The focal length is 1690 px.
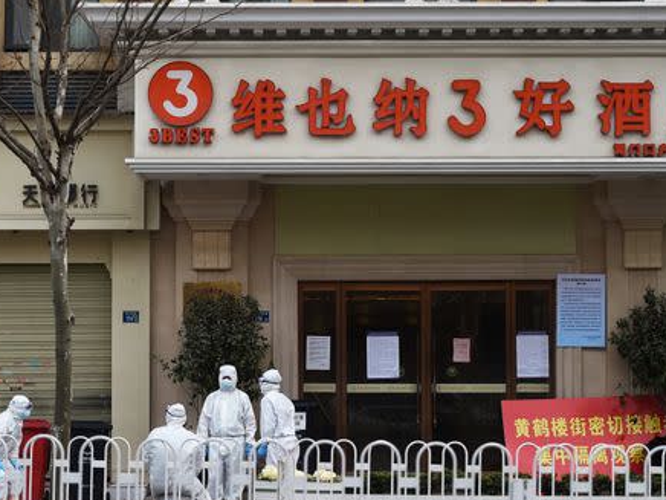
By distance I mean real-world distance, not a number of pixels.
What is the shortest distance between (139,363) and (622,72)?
23.5 feet

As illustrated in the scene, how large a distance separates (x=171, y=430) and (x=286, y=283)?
16.5ft

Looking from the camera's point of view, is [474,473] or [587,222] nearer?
[474,473]

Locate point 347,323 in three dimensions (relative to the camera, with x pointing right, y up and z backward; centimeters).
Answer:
(19, -97, -2245)

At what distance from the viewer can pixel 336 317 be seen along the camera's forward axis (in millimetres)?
22432

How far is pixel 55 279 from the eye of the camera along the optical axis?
1570cm

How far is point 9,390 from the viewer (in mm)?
22335

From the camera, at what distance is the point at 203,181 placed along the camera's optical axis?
71.0 feet

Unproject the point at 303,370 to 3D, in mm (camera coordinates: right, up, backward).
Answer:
(-393, -1590, -22355)

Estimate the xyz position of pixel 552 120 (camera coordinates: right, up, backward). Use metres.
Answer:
(2.68, 1.59, -20.78)

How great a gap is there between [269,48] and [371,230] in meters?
2.98

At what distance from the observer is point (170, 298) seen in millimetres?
22237

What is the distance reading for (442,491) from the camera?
14335mm

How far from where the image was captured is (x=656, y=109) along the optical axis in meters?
20.7

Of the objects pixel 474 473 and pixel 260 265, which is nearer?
pixel 474 473

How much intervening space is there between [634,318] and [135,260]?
256 inches

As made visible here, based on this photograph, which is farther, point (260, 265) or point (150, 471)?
point (260, 265)

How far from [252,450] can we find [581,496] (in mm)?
2786

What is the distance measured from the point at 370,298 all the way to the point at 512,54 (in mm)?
3879

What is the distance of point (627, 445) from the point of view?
21.6 meters

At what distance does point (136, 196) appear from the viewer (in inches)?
859
